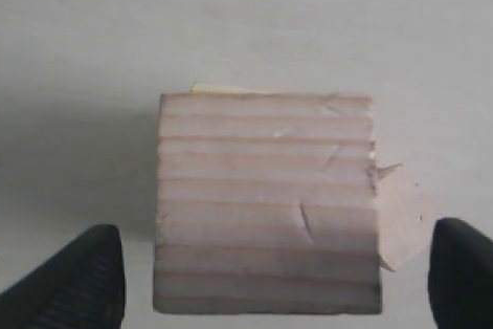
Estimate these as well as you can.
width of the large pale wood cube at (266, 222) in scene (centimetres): 4
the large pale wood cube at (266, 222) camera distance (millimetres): 106
